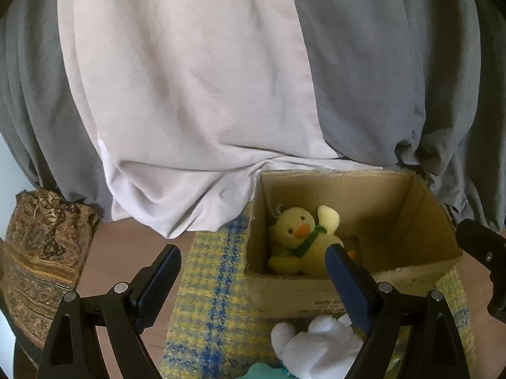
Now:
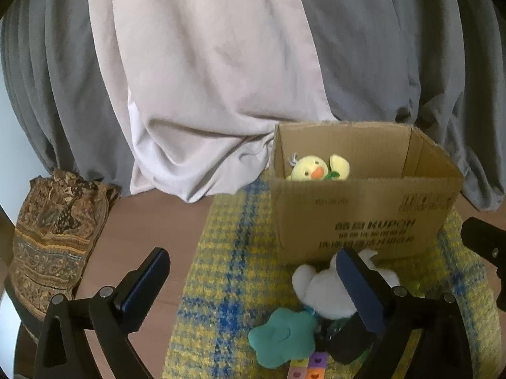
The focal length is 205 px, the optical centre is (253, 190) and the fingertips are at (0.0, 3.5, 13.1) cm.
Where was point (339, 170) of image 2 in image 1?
[327, 224]
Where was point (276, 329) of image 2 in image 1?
out of view
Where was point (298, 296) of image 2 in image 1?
[275, 353]
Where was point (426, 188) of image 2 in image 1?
[417, 275]
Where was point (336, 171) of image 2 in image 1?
[324, 226]
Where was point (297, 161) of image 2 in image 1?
[281, 212]
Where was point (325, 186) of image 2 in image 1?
[304, 282]
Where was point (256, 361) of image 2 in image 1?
out of view
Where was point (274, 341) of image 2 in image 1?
out of view
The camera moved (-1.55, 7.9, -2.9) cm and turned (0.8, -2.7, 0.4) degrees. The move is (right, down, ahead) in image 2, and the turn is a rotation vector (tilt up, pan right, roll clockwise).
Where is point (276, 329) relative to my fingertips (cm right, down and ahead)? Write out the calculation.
In image 1: out of view, so can't triangulate
Depth by eye ≈ 18.7 cm
Right of the camera ≈ 2.6 cm
Down from the camera ≈ 15.4 cm
From the fingertips = (right, down, depth) - fingertips = (2.6, 15.4, 18.7) - (0.0, 3.5, 13.1) = (2.6, 11.9, 5.6) cm
If I closed now, would that point be between the fingertips? no
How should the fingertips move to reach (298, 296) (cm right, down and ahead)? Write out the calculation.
In image 1: (275, 353)
Lens distortion: too large to triangulate
Depth by eye ≈ 22.5 cm
Right of the camera ≈ 5.6 cm
Down from the camera ≈ 13.1 cm
From the fingertips = (right, down, depth) - fingertips = (5.6, 13.1, 22.5) - (0.0, 3.5, 13.1) = (5.6, 9.6, 9.4) cm
If I closed now, would that point be between the fingertips? no
